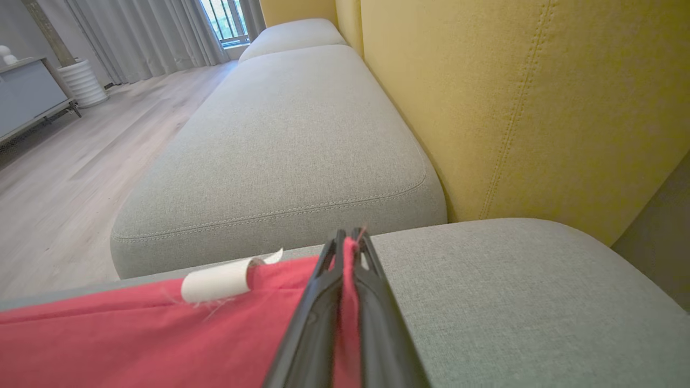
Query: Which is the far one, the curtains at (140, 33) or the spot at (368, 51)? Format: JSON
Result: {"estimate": "curtains at (140, 33)"}
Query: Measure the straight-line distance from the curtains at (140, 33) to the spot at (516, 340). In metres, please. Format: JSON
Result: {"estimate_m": 3.966}
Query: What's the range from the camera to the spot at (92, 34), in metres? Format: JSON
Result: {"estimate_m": 2.613}
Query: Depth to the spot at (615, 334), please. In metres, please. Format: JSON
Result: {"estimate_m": 0.184}
